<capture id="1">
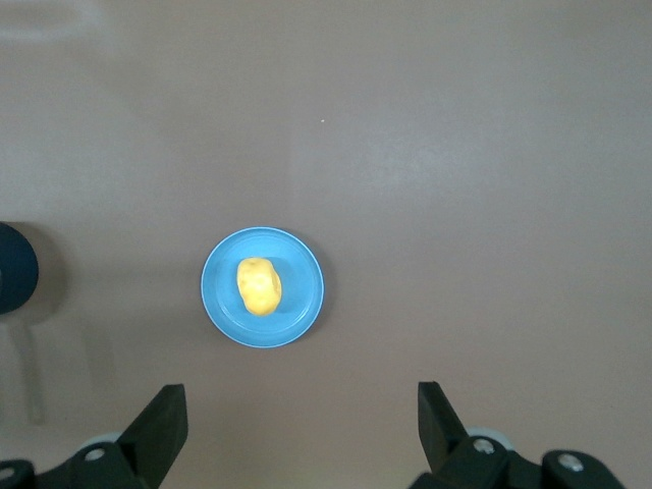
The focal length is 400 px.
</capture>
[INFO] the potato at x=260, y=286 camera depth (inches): 23.5
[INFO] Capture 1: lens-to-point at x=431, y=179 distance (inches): 24.6
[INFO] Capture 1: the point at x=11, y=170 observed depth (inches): 25.4
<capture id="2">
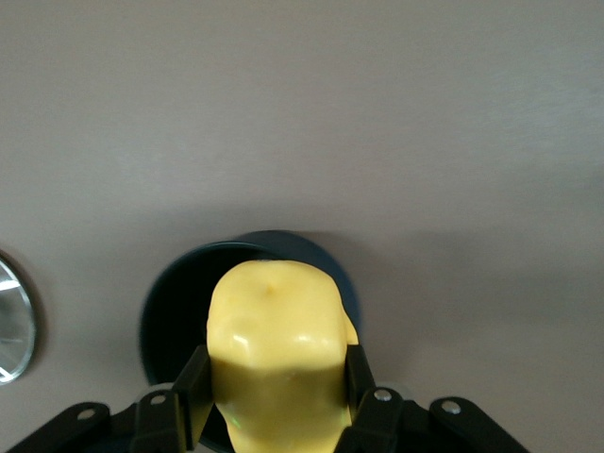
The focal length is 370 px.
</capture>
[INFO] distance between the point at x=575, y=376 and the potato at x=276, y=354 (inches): 11.2
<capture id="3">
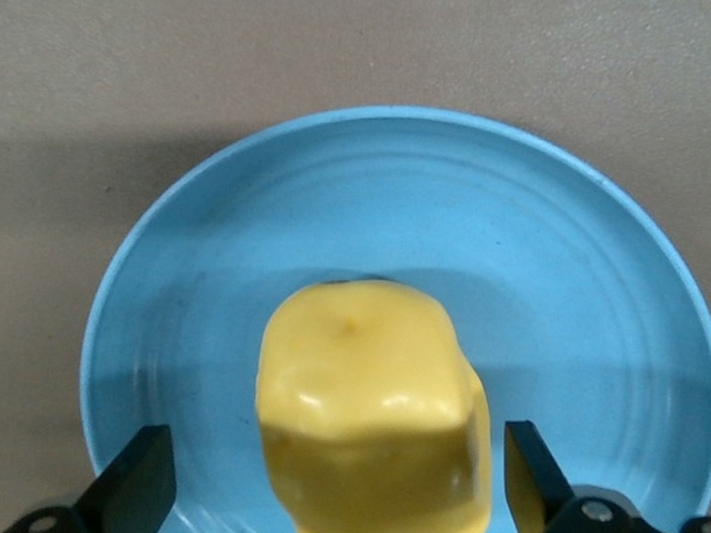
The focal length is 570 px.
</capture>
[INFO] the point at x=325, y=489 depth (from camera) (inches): 5.8
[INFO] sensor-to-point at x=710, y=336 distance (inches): 5.9
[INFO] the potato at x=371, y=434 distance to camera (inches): 5.6
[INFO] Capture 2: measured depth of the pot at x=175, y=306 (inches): 12.0
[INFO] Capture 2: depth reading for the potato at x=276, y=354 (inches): 5.3
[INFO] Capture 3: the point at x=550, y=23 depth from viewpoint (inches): 6.2
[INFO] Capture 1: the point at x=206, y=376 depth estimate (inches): 26.5
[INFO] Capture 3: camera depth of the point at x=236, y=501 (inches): 8.2
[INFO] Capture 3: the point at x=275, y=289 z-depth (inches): 7.2
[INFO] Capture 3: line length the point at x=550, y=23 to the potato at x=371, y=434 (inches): 4.9
